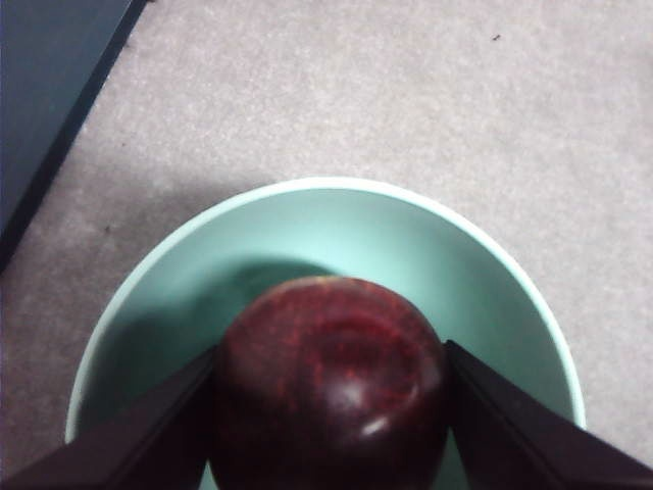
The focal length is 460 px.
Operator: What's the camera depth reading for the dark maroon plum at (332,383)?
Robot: About 0.089 meters
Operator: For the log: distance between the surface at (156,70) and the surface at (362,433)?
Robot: About 0.171 meters
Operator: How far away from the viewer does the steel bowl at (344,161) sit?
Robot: I can't see the steel bowl here.
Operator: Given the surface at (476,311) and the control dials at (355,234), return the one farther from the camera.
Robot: I don't see the control dials anywhere in the frame.
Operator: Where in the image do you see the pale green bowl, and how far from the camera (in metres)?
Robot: (480,265), 0.128 meters
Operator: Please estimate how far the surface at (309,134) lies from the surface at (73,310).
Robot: About 0.111 meters
